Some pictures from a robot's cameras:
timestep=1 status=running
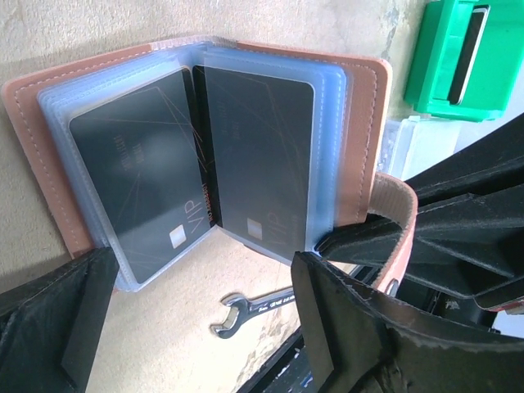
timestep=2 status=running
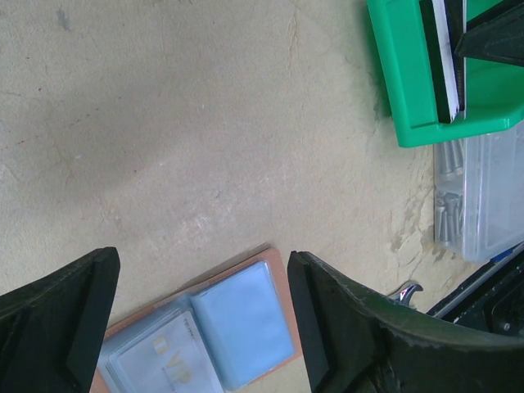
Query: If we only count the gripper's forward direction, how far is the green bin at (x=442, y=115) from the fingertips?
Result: about 5.2 inches
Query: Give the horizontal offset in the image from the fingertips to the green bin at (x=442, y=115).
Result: right: 6.6 inches
